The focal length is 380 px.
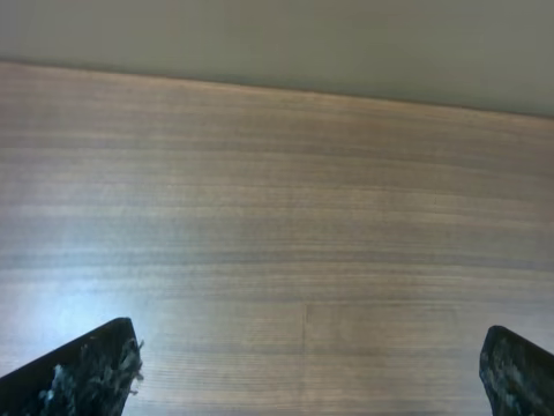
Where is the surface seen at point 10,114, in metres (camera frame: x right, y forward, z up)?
(-0.317, 0.479, 0.112)

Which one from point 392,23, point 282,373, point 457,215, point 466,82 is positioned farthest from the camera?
point 466,82

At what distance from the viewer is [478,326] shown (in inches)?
15.57

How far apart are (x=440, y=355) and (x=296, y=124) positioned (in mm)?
323

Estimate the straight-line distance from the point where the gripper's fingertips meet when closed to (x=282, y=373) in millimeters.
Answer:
310

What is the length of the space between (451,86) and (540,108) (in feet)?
0.49

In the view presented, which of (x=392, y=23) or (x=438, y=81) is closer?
(x=392, y=23)

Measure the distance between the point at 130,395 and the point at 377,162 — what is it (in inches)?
14.61

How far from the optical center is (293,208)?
1.454ft

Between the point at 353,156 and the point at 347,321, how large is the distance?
20.4 cm

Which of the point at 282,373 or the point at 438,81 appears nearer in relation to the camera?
the point at 282,373

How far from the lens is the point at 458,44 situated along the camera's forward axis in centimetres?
42.5

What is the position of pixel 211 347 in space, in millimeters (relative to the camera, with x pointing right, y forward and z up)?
(-65, 383, -140)

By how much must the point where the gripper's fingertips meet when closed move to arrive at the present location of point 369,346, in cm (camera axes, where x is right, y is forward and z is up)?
(9.0, 29.2, -11.2)

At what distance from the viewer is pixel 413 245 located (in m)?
0.43

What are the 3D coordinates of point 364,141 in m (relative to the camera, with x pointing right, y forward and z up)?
(0.115, 0.482, 0.087)

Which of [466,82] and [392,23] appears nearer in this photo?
[392,23]

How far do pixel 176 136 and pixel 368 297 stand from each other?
300mm

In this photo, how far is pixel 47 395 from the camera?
2.71 inches

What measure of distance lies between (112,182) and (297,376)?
0.30 metres

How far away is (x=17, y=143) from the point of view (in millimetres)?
465

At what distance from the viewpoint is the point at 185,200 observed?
44.3cm

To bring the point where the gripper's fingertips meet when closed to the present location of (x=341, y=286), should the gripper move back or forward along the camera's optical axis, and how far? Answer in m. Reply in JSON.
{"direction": "forward", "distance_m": 0.315}

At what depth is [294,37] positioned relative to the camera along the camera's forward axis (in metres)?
0.44

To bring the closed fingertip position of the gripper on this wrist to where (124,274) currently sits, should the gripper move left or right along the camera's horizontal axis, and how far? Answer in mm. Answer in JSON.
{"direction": "left", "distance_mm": 168}

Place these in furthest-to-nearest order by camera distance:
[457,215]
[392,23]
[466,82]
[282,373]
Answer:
1. [466,82]
2. [457,215]
3. [392,23]
4. [282,373]

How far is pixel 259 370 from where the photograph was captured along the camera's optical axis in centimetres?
37.6
